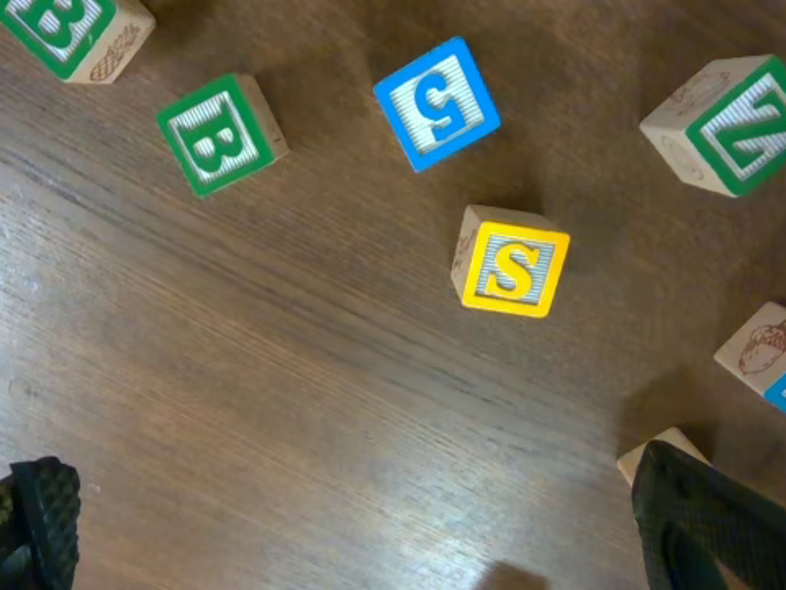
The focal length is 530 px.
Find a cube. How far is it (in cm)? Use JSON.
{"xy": [737, 123], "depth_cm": 15.6}
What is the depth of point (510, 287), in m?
0.180
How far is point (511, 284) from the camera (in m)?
0.179
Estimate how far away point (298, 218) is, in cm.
20.8
